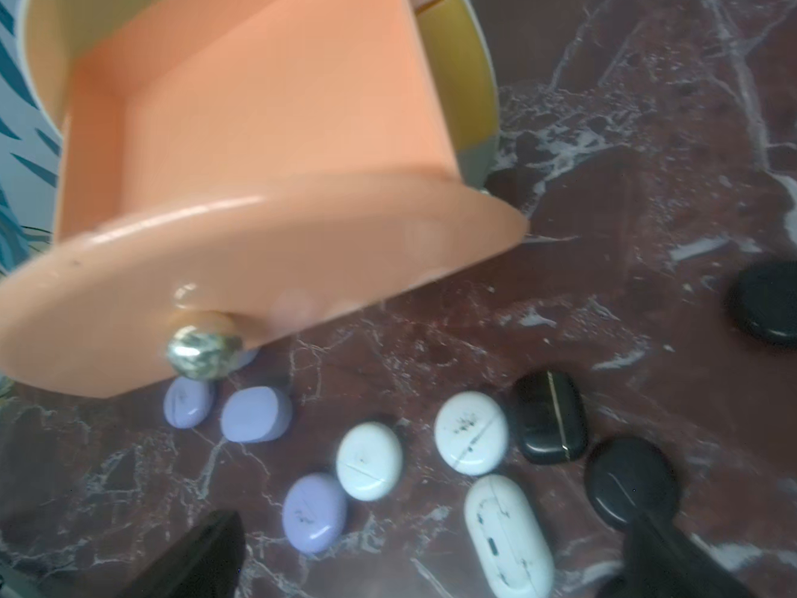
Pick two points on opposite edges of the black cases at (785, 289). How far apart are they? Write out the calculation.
Real size ≈ 5.0 cm
Edge pixels: (771, 345), (793, 259)
Apparent size = √((793 - 771)² + (345 - 259)²) = 89 px
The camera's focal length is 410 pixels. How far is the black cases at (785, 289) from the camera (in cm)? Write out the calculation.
Depth = focal length · real size / apparent size = 410 · 5.0 / 89 = 23.0 cm
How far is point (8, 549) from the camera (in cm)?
42.7
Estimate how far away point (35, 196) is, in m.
0.584
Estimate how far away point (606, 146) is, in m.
0.319
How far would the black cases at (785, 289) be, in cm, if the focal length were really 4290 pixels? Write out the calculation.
Depth = focal length · real size / apparent size = 4290 · 5.0 / 89 = 241.0 cm
